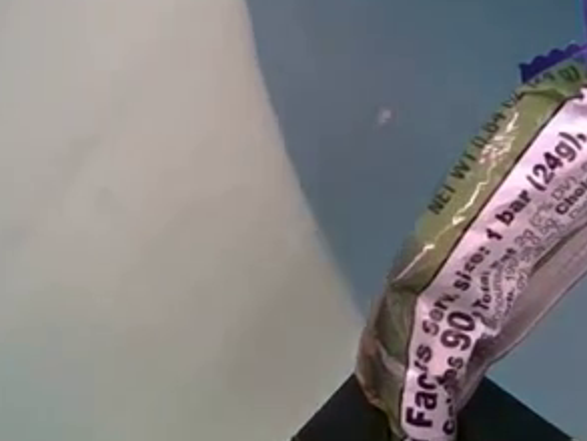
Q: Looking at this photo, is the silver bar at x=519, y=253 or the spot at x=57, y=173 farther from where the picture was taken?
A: The farther one is the spot at x=57, y=173.
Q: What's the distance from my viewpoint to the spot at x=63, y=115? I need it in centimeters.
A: Around 12.8 centimeters.
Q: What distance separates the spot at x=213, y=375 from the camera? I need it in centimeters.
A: Looks like 12.6 centimeters.
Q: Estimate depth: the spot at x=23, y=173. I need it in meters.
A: It's about 0.127 meters away.
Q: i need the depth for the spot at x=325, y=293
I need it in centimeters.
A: Its depth is about 12.6 centimeters.
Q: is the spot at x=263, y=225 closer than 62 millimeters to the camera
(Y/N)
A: N
